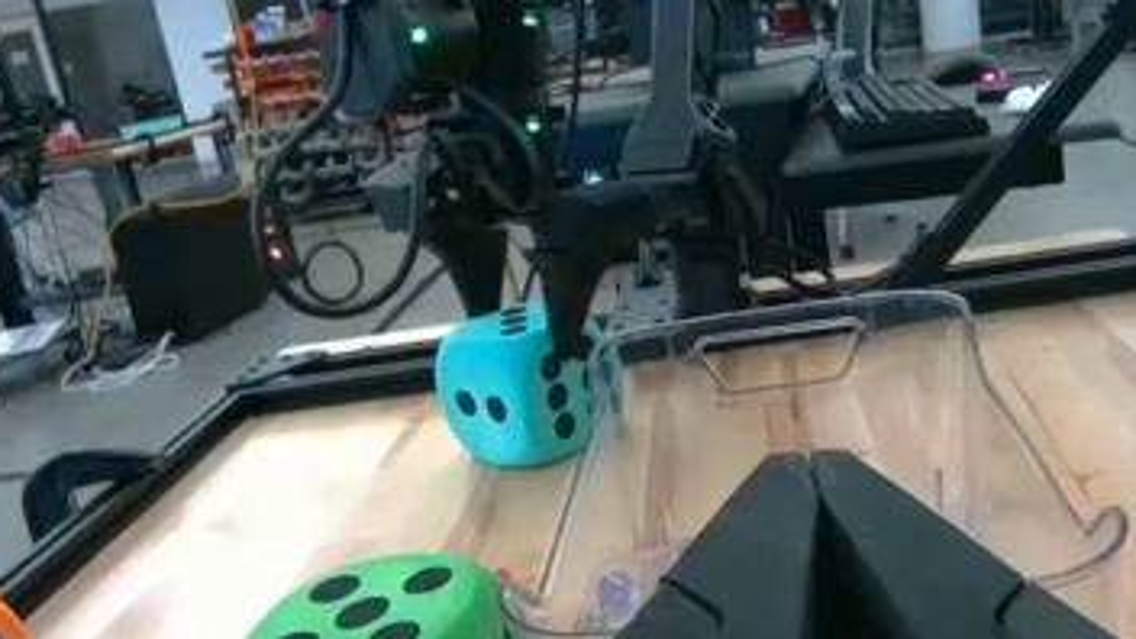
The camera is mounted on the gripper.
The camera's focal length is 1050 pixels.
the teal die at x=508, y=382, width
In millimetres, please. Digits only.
90
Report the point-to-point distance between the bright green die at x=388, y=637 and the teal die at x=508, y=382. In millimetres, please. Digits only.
293
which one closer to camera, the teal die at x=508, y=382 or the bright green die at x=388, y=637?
bright green die
